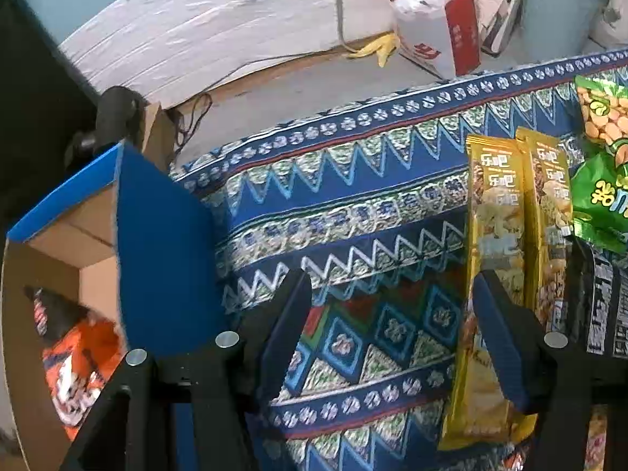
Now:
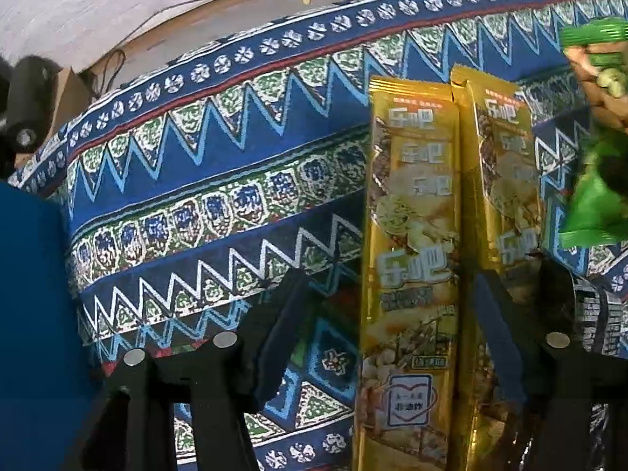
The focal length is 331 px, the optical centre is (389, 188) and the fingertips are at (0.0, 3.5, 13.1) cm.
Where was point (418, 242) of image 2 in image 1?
[500, 231]
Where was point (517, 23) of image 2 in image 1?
[559, 95]
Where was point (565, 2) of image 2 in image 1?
[593, 75]
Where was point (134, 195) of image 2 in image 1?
[298, 202]
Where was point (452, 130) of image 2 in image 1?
[518, 167]
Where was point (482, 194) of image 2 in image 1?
[535, 203]
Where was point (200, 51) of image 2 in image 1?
[346, 108]
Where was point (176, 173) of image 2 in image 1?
[331, 189]
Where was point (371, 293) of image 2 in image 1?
[474, 267]
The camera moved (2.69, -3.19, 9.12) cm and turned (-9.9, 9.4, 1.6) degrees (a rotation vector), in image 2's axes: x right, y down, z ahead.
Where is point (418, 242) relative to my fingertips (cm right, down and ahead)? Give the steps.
Same point in image 1: (500, 231)
Lens distortion: small
Corrected for the turn = (500, 231) rotated by (9.9, -9.4, -1.6) degrees = (442, 171)
Disparity in y = 171 − 242 = -71 px
Pixels from centre = 171 − 188 = -17 px
Depth = (focal length × move down − pixels from centre × move ahead) / disparity = (331 × (-3.19) − (-17) × 9.12) / (-71) = (-1055.89 − (-155.04)) / (-71) = -900.85 / (-71) = 12.7 cm
Right of the camera = (x − centre x) × depth / focal length = (418 − 389) × 12.7 / 331 = 1.1 cm
Down from the camera = (y − centre y) × depth / focal length = (242 − 188) × 12.7 / 331 = 2.1 cm
Offset = (right, down, depth) − fingertips = (1.1, 2.1, 12.7) − (0.0, 3.5, 13.1) = (1.1, -1.4, -0.4) cm
If I closed now, would that point be between the fingertips? maybe
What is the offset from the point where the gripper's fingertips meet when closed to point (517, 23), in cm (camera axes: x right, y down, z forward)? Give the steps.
Same point in image 1: (559, 95)
Lens distortion: too large to triangulate
Depth by eye ≈ 19.0 cm
Right of the camera ≈ 8.6 cm
Down from the camera ≈ -11.0 cm
Offset = (right, down, depth) − fingertips = (8.6, -11.0, 19.0) − (0.0, 3.5, 13.1) = (8.6, -14.5, 5.9) cm
If I closed now, would that point be between the fingertips? no
